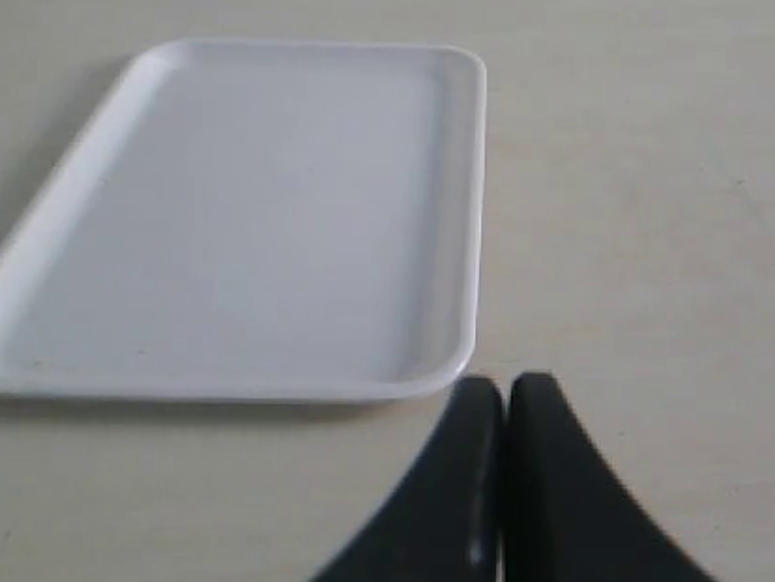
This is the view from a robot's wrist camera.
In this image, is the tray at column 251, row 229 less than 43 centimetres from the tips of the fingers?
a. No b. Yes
b
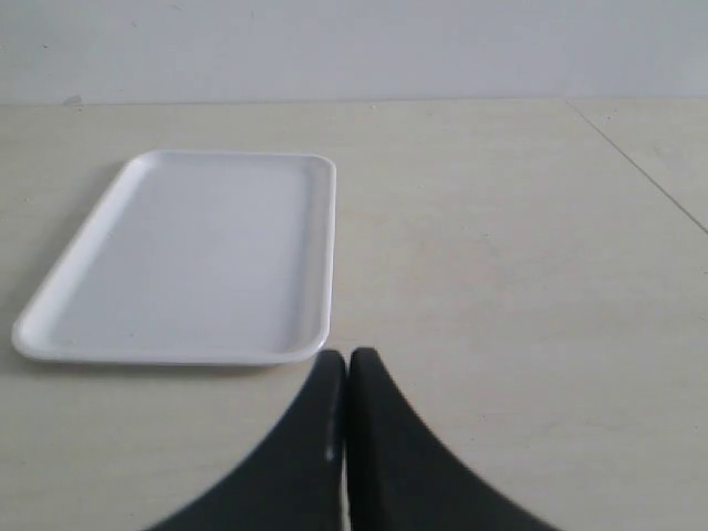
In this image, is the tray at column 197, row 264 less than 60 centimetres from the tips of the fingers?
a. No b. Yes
b
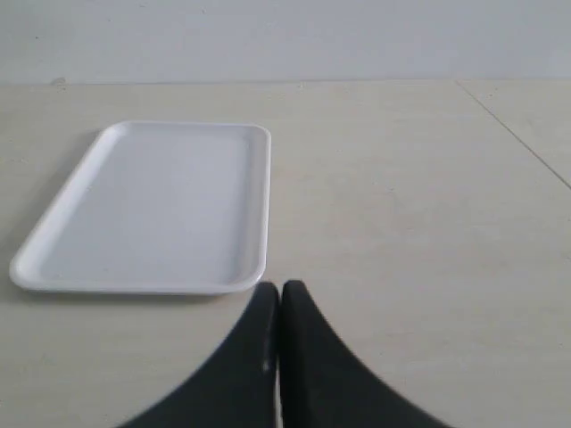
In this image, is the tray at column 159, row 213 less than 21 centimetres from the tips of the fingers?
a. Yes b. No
b
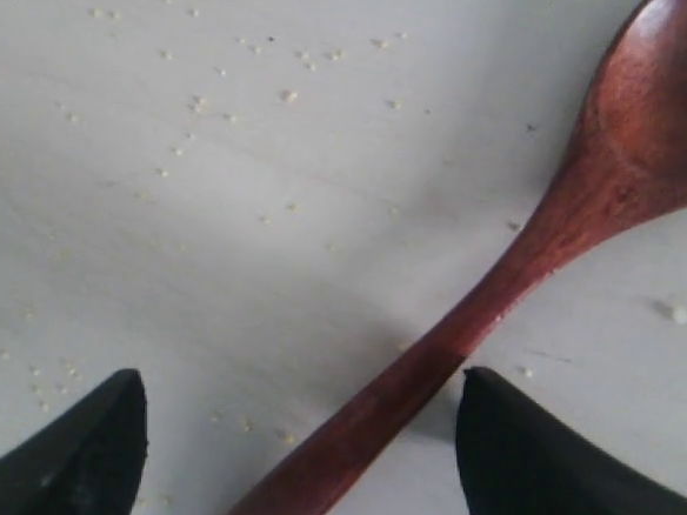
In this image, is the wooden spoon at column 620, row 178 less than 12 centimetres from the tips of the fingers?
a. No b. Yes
b
